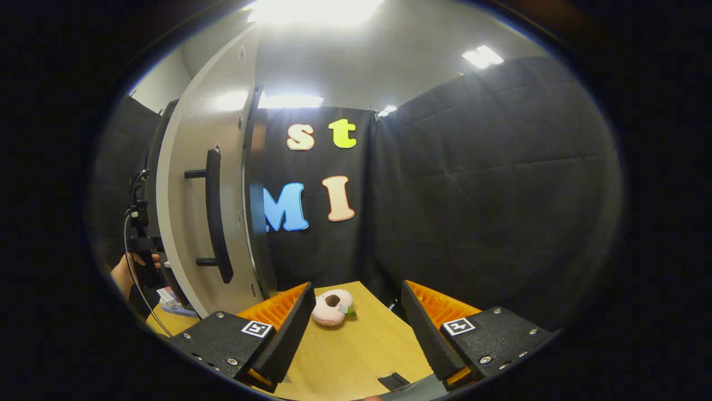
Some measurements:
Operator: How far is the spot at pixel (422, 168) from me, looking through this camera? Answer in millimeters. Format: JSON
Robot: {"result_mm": 822}
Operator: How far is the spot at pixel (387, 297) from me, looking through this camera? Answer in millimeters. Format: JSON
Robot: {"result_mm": 970}
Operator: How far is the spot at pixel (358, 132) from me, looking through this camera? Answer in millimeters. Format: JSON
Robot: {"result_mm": 1136}
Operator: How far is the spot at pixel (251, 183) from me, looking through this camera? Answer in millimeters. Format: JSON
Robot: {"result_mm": 393}
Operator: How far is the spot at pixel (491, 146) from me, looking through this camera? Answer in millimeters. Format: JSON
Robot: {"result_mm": 513}
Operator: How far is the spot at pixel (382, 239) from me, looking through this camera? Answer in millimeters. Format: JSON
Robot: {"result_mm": 991}
